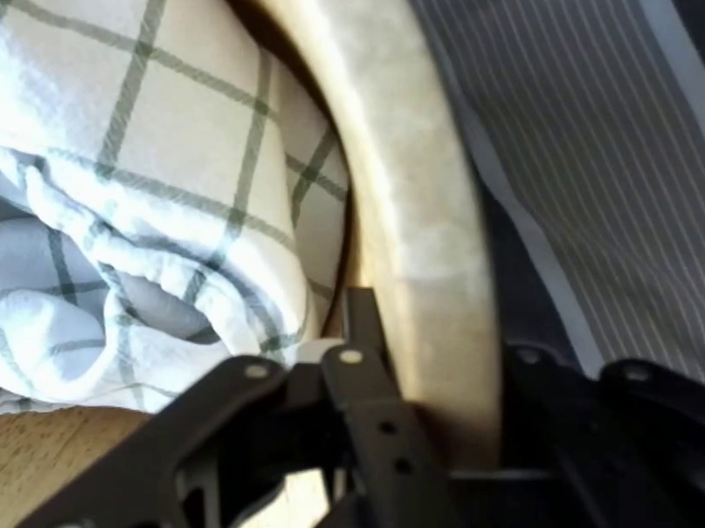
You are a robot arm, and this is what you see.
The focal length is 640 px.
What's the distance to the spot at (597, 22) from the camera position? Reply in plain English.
The estimated depth of the spot at (597, 22) from the camera is 29.6 cm.
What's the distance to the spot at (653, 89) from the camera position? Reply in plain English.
The estimated depth of the spot at (653, 89) from the camera is 29.1 cm.
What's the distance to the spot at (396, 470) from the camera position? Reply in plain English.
The estimated depth of the spot at (396, 470) from the camera is 9.0 cm.
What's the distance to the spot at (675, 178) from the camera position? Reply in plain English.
The estimated depth of the spot at (675, 178) from the camera is 29.8 cm.
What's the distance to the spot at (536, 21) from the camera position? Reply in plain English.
The estimated depth of the spot at (536, 21) from the camera is 30.9 cm.
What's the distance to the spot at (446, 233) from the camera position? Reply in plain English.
The estimated depth of the spot at (446, 233) from the camera is 11.8 cm.
